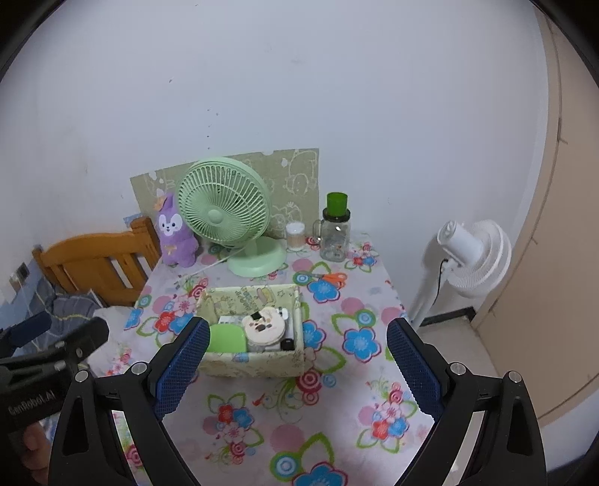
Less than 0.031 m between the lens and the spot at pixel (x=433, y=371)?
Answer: no
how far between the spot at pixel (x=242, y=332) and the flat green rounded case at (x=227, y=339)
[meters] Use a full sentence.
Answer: The straight-line distance between the spot at pixel (x=242, y=332) and the flat green rounded case at (x=227, y=339) is 0.032 m.
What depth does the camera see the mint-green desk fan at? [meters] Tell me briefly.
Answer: The depth of the mint-green desk fan is 0.457 m.
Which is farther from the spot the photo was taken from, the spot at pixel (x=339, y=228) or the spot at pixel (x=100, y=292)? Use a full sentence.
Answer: For the spot at pixel (x=339, y=228) versus the spot at pixel (x=100, y=292), the deeper object is the spot at pixel (x=100, y=292).
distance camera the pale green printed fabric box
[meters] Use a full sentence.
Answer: Looking through the camera, the pale green printed fabric box is about 0.338 m away.
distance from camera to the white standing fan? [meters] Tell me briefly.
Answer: The white standing fan sits 0.619 m from the camera.
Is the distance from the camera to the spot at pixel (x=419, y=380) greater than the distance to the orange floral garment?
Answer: There isn't an orange floral garment in this view.
